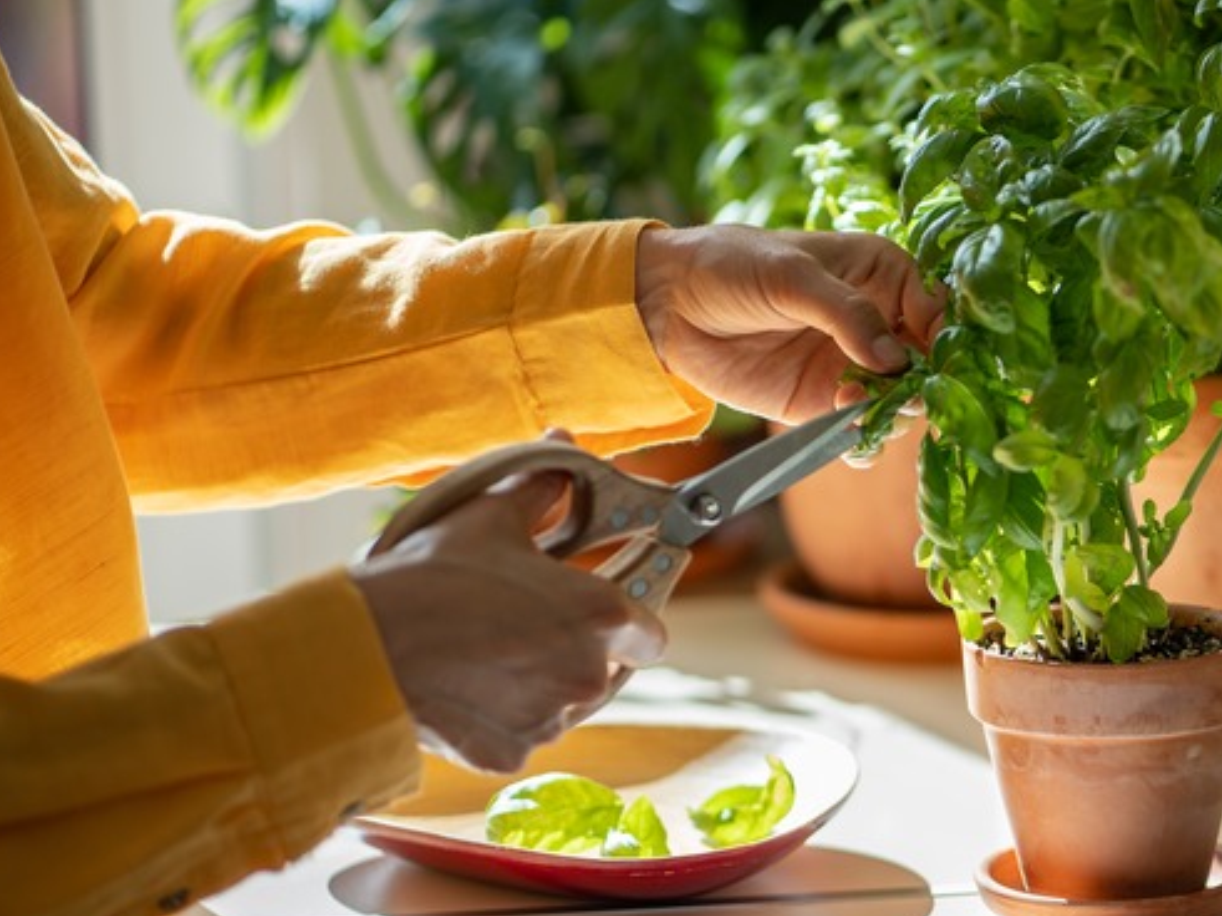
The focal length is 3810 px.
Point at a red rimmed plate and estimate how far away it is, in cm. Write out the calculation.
Location: (628, 772)
Endpoints: (369, 837), (852, 777)
Size in the image = √((852 - 369)² + (837 - 777)²) = 487 px
Physical size ≈ 22.0 cm
Depth = focal length × physical size / size in the image = 3810 × 22.0 / 487 = 172.1 cm
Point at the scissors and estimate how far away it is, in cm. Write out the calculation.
Location: (635, 501)
Endpoints: (372, 546), (854, 441)
Size in the image = √((854 - 372)² + (546 - 441)²) = 493 px
Physical size ≈ 18.4 cm
Depth = focal length × physical size / size in the image = 3810 × 18.4 / 493 = 142.2 cm
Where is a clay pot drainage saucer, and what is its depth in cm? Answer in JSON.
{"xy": [1113, 912], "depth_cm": 155.7}
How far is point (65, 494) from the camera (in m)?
1.60
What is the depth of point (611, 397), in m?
1.68
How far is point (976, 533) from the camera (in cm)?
147.5
